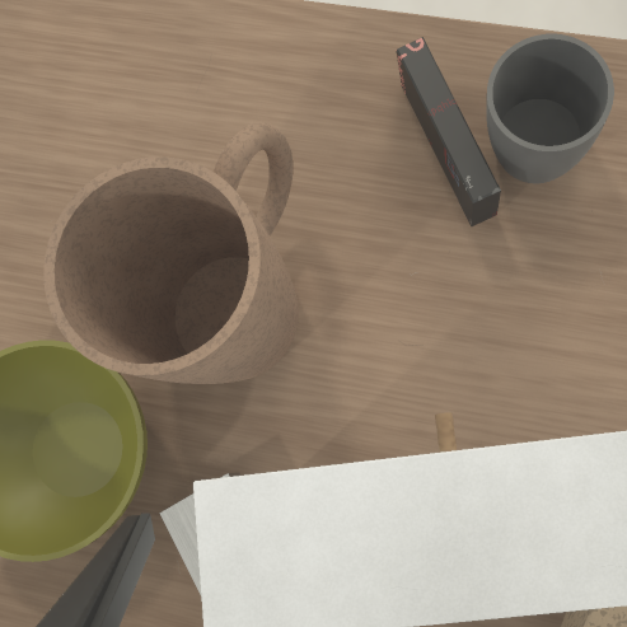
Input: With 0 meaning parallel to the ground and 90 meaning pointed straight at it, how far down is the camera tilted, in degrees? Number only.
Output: 75
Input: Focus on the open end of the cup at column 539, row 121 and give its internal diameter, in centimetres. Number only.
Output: 4.4
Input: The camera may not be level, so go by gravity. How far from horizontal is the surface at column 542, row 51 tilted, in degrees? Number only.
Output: 89
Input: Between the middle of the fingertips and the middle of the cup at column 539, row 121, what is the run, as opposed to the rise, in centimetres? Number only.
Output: 16.4
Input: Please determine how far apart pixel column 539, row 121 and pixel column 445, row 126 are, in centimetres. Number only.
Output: 5.0
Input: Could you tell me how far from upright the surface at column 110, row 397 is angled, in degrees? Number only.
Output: 43
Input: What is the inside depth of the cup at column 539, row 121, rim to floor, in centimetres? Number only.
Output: 4.3
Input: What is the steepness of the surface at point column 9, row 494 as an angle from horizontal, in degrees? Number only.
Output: 49
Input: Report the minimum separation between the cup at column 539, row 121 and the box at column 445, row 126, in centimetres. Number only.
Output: 0.6
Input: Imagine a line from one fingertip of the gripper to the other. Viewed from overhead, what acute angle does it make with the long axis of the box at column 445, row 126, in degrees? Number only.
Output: 66
